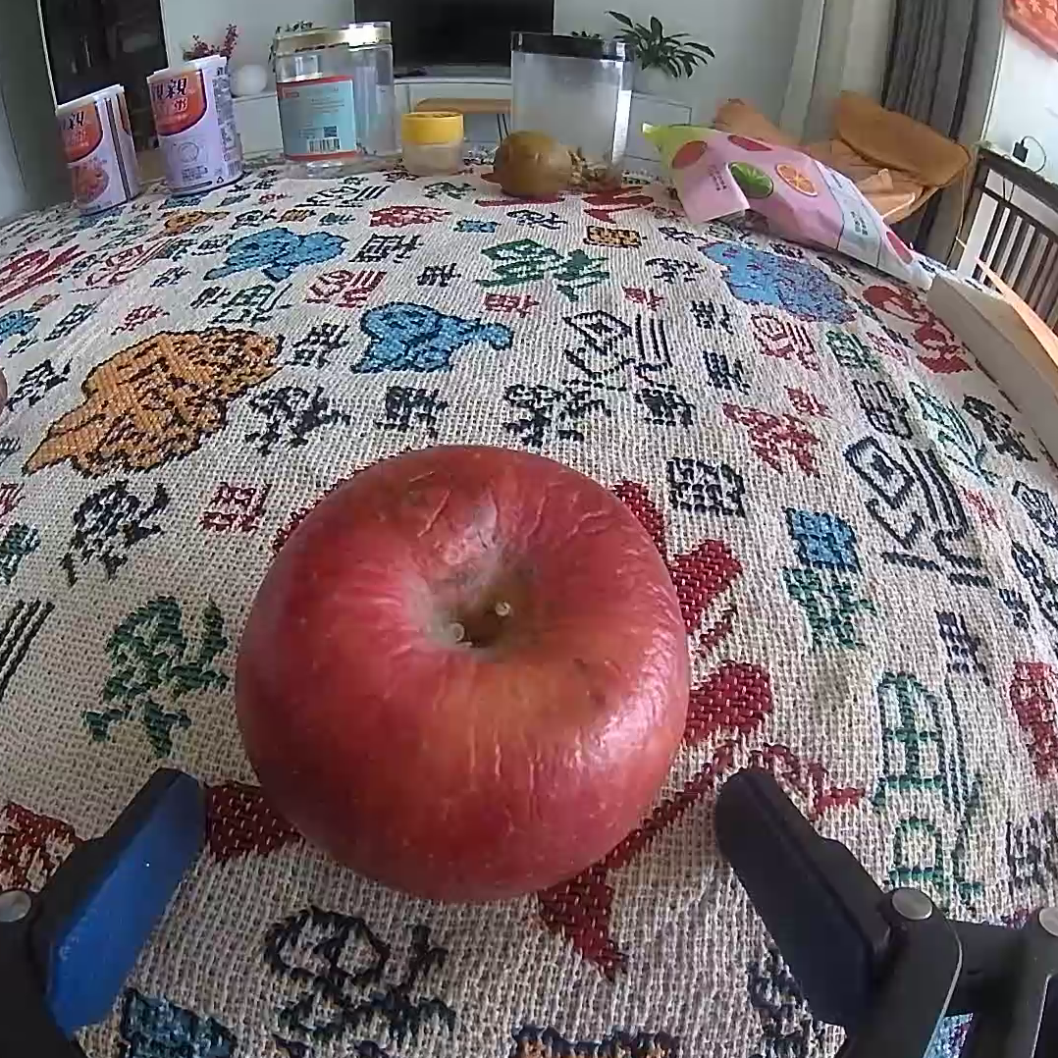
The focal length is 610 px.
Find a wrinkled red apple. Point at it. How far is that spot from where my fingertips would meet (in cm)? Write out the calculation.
Where the fingertips would meet: at (462, 766), depth ≈ 12.9 cm
Wrinkled red apple: at (461, 662), depth ≈ 7.2 cm
Ahead = object depth - fingertip depth = 7.2 - 12.9 = -5.7 cm
Right of the fingertips ≈ -0.1 cm
Down from the fingertips ≈ -2.9 cm
Total distance = √(ahead² + right² + down²) = √((-5.7)² + (-0.1)² + (-2.9)²) = 6.4 cm
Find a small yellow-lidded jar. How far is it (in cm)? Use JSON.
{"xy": [429, 135], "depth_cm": 33.3}
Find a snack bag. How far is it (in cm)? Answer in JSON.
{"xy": [723, 176], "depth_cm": 27.3}
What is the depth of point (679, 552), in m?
0.146
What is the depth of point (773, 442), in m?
0.169
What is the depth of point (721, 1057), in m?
0.077
